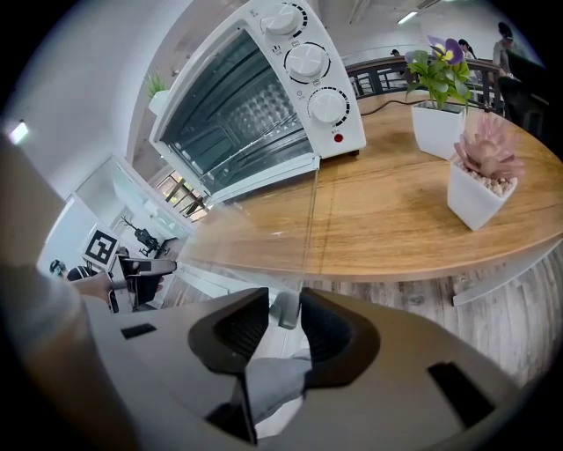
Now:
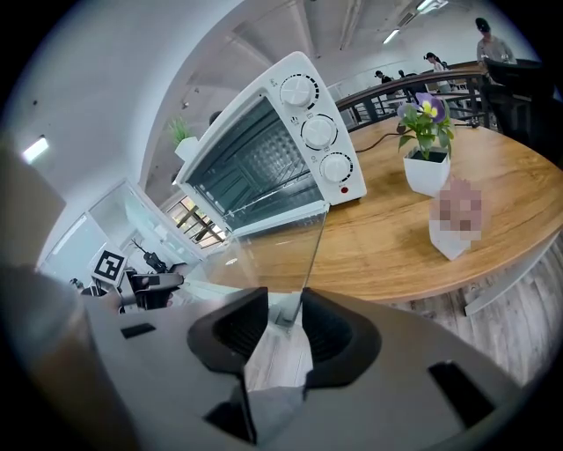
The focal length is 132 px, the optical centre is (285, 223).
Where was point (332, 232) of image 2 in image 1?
[322, 189]
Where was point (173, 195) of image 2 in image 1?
[162, 169]
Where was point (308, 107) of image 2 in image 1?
[293, 34]
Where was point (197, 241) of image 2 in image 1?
[187, 215]
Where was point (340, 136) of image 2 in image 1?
[334, 67]
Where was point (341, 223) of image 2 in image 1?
[333, 179]
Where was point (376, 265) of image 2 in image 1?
[377, 228]
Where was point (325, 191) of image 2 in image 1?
[314, 139]
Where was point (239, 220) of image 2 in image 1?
[220, 184]
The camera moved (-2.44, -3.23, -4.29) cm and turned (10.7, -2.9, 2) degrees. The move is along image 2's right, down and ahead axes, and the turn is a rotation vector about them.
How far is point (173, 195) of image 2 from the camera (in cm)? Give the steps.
Same point in image 1: (162, 169)
Lens distortion: too large to triangulate
Depth by eye ≈ 394.6 cm
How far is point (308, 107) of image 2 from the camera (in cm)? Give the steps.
Same point in image 1: (293, 34)
Lens distortion: too large to triangulate
Depth by eye ≈ 14.6 cm
